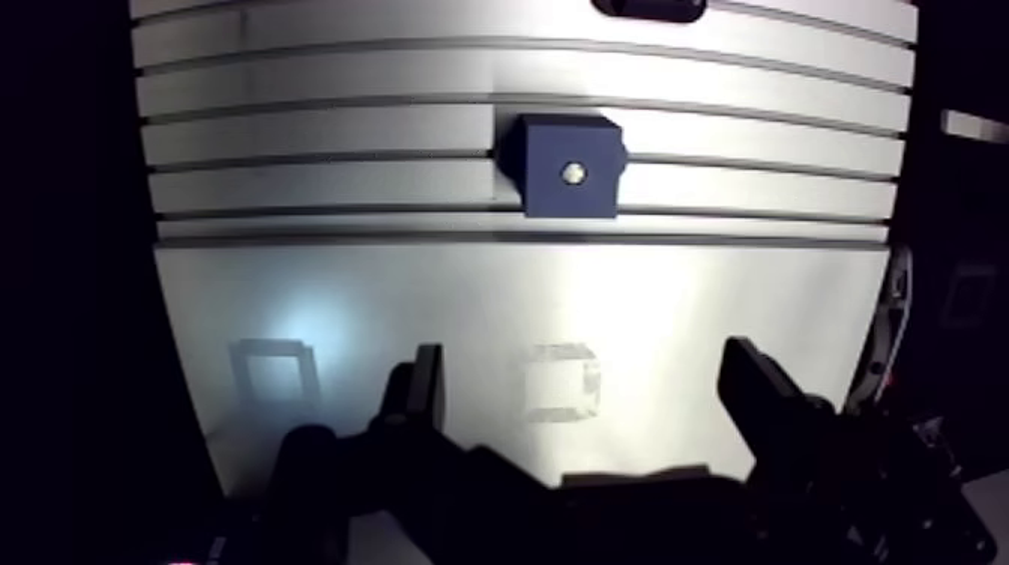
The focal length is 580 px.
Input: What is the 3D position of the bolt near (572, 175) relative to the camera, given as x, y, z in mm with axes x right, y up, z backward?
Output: 70, 88, -441
